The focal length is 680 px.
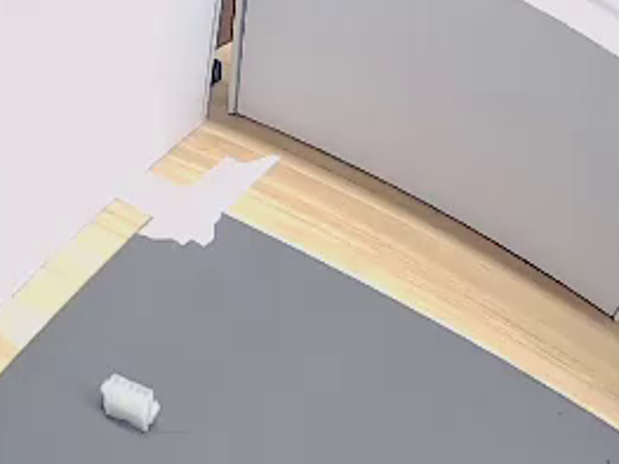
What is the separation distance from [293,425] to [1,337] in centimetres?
17.1

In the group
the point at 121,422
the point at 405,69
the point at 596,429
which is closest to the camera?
the point at 121,422

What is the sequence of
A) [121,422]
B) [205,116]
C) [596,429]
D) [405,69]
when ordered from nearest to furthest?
[121,422] < [596,429] < [405,69] < [205,116]

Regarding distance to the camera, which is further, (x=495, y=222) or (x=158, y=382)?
(x=495, y=222)

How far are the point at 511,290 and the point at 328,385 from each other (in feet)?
0.513

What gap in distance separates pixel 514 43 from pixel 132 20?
223 millimetres

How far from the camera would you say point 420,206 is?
47.6 cm

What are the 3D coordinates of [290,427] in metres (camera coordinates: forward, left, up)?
(0.335, 0.009, -0.100)

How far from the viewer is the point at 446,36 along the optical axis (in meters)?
0.381

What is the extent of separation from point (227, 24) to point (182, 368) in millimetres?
285

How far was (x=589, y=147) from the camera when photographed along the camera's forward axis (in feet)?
1.211

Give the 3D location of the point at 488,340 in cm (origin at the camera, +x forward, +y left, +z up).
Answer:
(39.8, -11.3, -6.4)

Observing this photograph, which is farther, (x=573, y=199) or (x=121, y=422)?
(x=573, y=199)

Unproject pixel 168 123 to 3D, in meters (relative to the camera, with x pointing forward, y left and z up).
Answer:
(0.453, 0.096, 0.078)

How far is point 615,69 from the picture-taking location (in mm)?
324

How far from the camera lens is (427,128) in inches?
17.13

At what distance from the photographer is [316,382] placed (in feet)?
1.169

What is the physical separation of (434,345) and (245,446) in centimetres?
13.1

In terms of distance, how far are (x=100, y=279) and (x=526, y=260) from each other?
0.952ft

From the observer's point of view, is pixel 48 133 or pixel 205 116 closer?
pixel 48 133

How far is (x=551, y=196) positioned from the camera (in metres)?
0.411

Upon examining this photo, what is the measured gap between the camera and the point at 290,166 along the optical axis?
1.585ft

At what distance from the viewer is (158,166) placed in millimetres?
463
